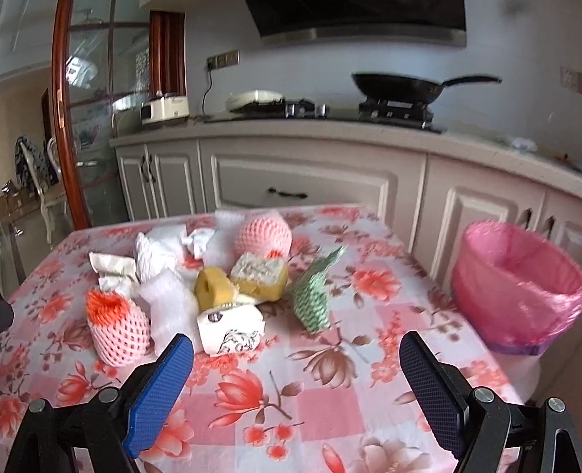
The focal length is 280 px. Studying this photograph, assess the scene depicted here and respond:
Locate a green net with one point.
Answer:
[313,293]

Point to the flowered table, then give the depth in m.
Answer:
(305, 418), 0.213 m

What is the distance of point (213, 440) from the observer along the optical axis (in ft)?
0.623

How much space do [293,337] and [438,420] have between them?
24.5 centimetres

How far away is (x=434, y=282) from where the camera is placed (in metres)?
0.388

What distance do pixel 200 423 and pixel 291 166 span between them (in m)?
0.673

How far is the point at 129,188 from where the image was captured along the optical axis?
1.345 m

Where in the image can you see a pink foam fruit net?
(116, 326)

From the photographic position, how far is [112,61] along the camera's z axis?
1231mm

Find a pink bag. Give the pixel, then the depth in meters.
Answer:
(520, 285), 0.255 meters

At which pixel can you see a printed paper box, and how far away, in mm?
(229, 328), 259 mm

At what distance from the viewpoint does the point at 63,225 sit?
2161 millimetres

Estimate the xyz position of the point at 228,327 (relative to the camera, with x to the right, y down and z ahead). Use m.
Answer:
(-0.061, 0.087, 0.260)

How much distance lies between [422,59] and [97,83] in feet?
5.584

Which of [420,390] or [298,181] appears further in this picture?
[298,181]

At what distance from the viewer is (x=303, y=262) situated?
0.447 metres

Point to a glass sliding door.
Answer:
(84, 111)

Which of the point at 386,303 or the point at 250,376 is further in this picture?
the point at 386,303

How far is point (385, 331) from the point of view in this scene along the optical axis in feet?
0.999

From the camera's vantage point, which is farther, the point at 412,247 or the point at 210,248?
the point at 412,247

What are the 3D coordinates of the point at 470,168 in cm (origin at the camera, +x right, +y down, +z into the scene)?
(38.0, -15.5, 50.6)

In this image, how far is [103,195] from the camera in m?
1.493

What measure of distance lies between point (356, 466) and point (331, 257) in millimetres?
223
